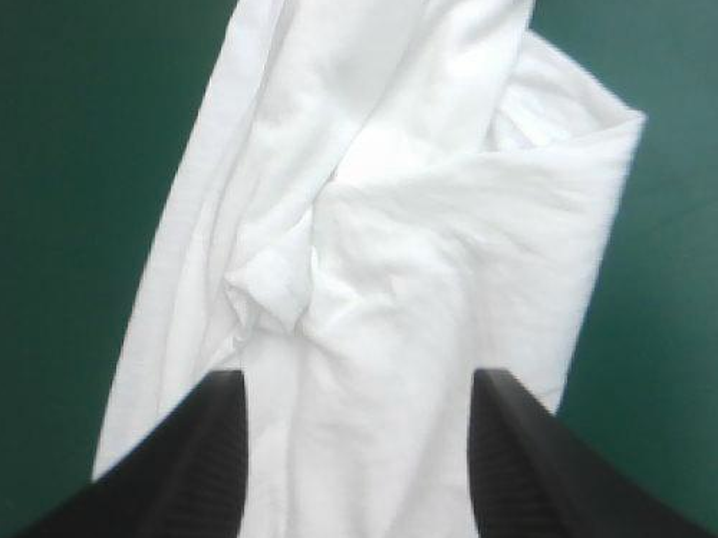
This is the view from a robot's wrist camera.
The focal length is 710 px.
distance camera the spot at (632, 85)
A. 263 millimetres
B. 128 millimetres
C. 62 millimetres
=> A
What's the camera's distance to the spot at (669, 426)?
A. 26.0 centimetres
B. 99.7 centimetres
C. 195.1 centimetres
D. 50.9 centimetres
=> A
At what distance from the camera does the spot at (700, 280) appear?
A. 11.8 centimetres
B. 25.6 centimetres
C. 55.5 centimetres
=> B
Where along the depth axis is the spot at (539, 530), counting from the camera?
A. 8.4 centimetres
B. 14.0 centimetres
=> A
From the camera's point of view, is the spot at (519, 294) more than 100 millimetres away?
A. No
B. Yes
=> B
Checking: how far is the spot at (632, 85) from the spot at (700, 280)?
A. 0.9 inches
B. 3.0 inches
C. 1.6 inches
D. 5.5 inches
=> B
